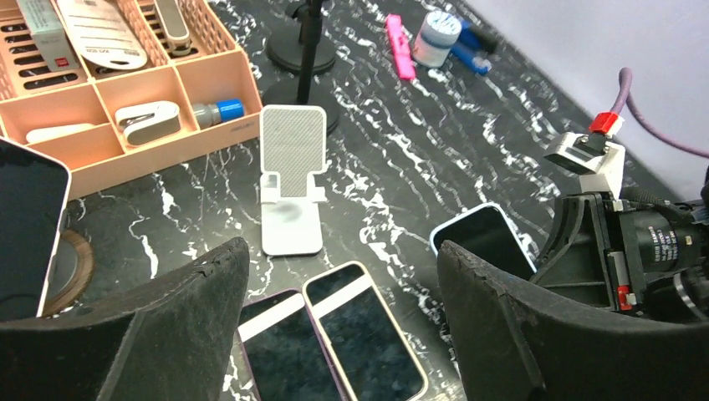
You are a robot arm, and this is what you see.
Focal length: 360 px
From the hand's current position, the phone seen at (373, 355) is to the right.
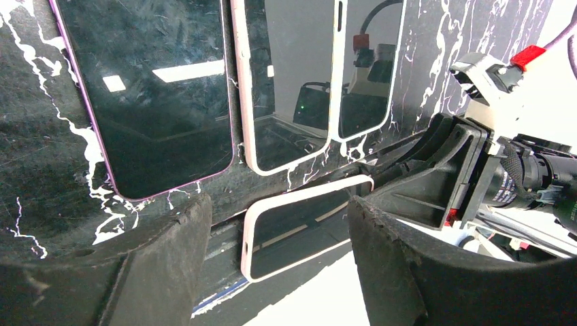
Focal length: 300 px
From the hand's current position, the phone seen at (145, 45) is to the left.
